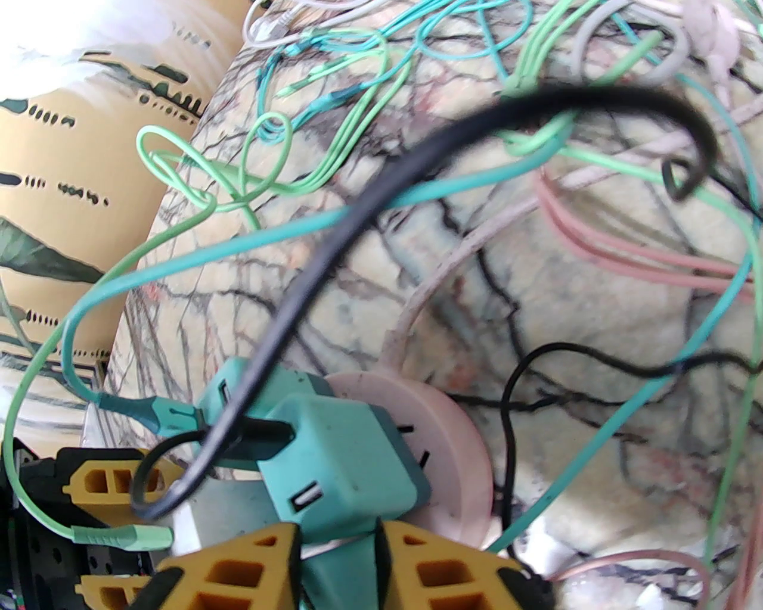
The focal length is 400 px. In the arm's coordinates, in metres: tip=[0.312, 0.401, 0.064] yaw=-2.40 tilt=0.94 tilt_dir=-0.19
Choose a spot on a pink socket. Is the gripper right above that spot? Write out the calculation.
Pink socket: at (459, 453)
Where the gripper would land: (352, 507)
Offset right in the picture ≈ 0.010 m
Offset up in the picture ≈ 0.009 m
Picture right, in the arm's axes = (cos(yaw), sin(yaw)) = (cos(-2.40), sin(-2.40)) = (-0.737, -0.675)
Picture up, in the arm's axes = (-sin(yaw), cos(yaw)) = (0.675, -0.737)
Move = offset right * picture right + offset up * picture up = 0.010 * (-0.737, -0.675) + 0.009 * (0.675, -0.737) = (-0.001, -0.013) m
New position = tip + move = (0.312, 0.401) + (-0.001, -0.013) = (0.311, 0.388) m
Length of the move = sqrt((-0.001)^2 + (-0.013)^2) = 0.013 m
Lined up (within 0.02 m)? 0.013 < 0.02, so yes
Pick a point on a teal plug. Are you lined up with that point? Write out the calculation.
Teal plug: at (337, 569)
Where the gripper would land: (352, 507)
Offset right in the picture ≈ -0.004 m
Offset up in the picture ≈ -0.019 m
Picture right, in the arm's axes = (cos(yaw), sin(yaw)) = (cos(-2.40), sin(-2.40)) = (-0.737, -0.675)
Picture up, in the arm's axes = (-sin(yaw), cos(yaw)) = (0.675, -0.737)
Move = offset right * picture right + offset up * picture up = -0.004 * (-0.737, -0.675) + (-0.019) * (0.675, -0.737) = (-0.010, 0.017) m
New position = tip + move = (0.312, 0.401) + (-0.010, 0.017) = (0.302, 0.418) m
Length of the move = sqrt((-0.010)^2 + 0.017^2) = 0.01972 m
Lined up (within 0.02 m)? 0.01972 < 0.02, so yes
